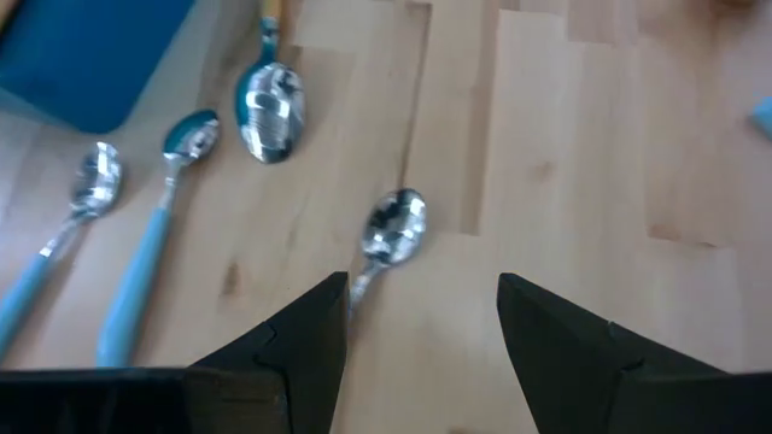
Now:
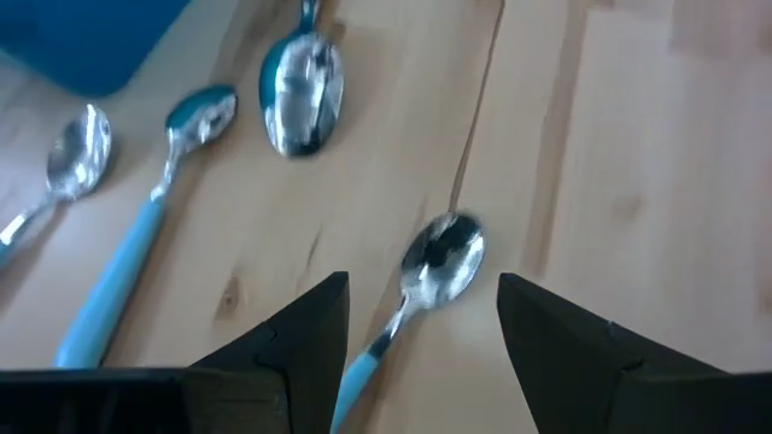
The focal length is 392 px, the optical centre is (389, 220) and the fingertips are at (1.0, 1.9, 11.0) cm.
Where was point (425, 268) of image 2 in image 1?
[381, 236]
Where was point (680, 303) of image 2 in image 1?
[587, 242]
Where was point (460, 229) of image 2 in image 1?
[406, 201]
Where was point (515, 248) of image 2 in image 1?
[453, 214]
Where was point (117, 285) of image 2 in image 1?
[139, 282]
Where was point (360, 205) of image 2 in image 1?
[326, 194]
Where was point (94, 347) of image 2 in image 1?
[125, 338]
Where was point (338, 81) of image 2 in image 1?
[300, 96]
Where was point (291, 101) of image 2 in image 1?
[263, 117]
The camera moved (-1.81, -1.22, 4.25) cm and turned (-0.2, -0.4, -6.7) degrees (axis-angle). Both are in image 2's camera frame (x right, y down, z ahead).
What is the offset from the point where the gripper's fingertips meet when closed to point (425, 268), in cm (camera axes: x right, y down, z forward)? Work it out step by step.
Match in image 1: (381, 236)
Lens distortion: small
Corrected for the turn = (381, 236) rotated by (0.2, 0.4, 6.7) degrees = (382, 234)
Parallax in x = 382 − 425 = -43 px
Pixels from centre = 382 − 389 = -7 px
Depth = (focal length × move right − pixels from centre × move ahead) ÷ parallax = (392 × (-1.81) − (-7) × 4.25) ÷ (-43) = (-709.52 − (-29.75)) ÷ (-43) = -679.77 ÷ (-43) = 15.8 cm
Right of the camera = (x − centre x) × depth ÷ focal length = (425 − 389) × 15.8 ÷ 392 = 1.5 cm
Down from the camera = (y − centre y) × depth ÷ focal length = (268 − 220) × 15.8 ÷ 392 = 1.9 cm
From the fingertips = (right, down, depth) − fingertips = (1.5, 1.9, 15.8) − (1.0, 1.9, 11.0) = (0.5, 0.0, 4.8) cm
Between the fingers? no
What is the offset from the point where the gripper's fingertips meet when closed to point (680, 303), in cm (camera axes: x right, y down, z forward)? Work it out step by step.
Match in image 1: (587, 242)
Lens distortion: small
Corrected for the turn = (587, 242) rotated by (0.2, 0.4, 6.7) degrees = (587, 264)
Parallax in x = 587 − 680 = -93 px
Pixels from centre = 587 − 389 = 198 px
Depth = (focal length × move right − pixels from centre × move ahead) ÷ parallax = (392 × (-1.81) − 198 × 4.25) ÷ (-93) = (-709.52 − 841.5) ÷ (-93) = -1551.02 ÷ (-93) = 16.7 cm
Right of the camera ≈ 12.6 cm
Down from the camera ≈ 3.6 cm
From the fingertips = (right, down, depth) − fingertips = (12.6, 3.6, 16.7) − (1.0, 1.9, 11.0) = (11.6, 1.7, 5.7) cm
Between the fingers? no
